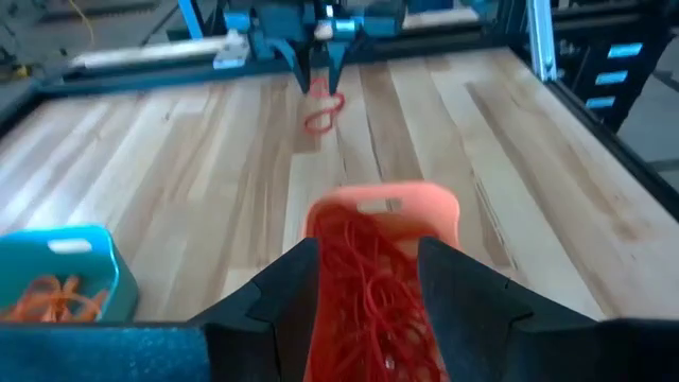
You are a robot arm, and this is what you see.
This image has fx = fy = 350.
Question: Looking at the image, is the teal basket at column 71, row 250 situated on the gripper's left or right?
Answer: left

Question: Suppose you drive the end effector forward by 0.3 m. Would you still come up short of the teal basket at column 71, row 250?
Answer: No

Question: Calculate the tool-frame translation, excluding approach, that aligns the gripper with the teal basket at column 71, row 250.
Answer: Left: 0.215 m, down: 0.073 m

